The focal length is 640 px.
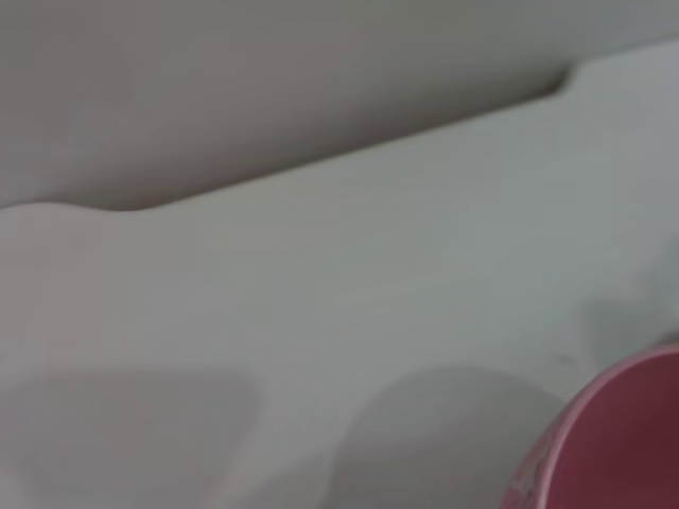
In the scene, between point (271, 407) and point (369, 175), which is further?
point (369, 175)

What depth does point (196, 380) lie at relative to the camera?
292 millimetres

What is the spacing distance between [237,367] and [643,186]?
0.983 feet

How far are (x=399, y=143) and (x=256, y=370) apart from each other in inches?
7.23

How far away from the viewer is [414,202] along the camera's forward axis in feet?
1.256

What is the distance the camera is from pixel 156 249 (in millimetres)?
328

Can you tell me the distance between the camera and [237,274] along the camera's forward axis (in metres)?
0.329

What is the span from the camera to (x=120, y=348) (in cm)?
29.4

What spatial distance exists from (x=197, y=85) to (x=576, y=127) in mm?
272

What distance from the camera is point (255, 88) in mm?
342

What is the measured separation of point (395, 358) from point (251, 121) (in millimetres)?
153

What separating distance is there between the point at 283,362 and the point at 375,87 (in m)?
0.182

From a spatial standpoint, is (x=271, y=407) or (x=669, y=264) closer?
(x=271, y=407)

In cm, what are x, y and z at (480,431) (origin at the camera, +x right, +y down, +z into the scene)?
(6.9, 8.2, 30.6)

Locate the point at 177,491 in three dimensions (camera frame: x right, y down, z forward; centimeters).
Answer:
(-6.3, 9.5, 26.4)

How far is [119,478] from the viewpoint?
0.860 ft

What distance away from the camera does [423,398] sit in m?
0.309

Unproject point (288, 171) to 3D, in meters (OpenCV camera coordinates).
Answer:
(-0.026, -0.051, 0.379)

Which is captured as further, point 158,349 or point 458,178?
point 458,178

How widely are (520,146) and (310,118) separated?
0.479 feet

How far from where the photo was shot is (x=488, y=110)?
0.481 m
